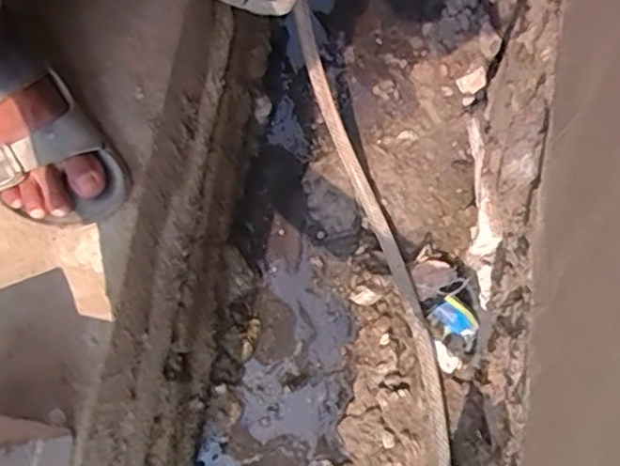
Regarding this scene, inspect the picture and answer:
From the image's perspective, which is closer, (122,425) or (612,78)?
(612,78)

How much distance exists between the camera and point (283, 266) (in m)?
0.906

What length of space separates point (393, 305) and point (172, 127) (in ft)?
1.320

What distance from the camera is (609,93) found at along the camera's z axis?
0.411m

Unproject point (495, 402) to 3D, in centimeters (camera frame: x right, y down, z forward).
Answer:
(16.2, 14.8, 58.0)

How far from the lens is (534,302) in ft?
1.579

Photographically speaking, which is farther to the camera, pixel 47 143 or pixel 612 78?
pixel 47 143

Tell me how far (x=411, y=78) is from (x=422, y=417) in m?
0.463

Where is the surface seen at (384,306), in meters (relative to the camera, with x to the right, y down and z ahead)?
(0.098, 0.097, 0.873)

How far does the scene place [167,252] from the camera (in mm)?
647

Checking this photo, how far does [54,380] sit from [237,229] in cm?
41.3

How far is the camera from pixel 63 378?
0.538m

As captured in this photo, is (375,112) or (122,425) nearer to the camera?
(122,425)

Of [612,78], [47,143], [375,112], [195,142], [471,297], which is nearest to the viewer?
[612,78]

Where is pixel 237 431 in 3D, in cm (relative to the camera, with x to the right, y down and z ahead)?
(-9.4, 25.6, 85.6)

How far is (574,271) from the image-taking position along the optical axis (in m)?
0.421

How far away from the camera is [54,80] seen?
0.556 metres

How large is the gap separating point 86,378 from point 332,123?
0.459 metres

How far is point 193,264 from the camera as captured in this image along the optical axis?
2.390 ft

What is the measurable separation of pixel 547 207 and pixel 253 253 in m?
0.499

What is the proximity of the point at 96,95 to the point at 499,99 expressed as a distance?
37.5 centimetres

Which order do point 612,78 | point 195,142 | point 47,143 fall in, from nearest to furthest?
point 612,78 → point 47,143 → point 195,142

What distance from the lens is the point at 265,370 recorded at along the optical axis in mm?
875
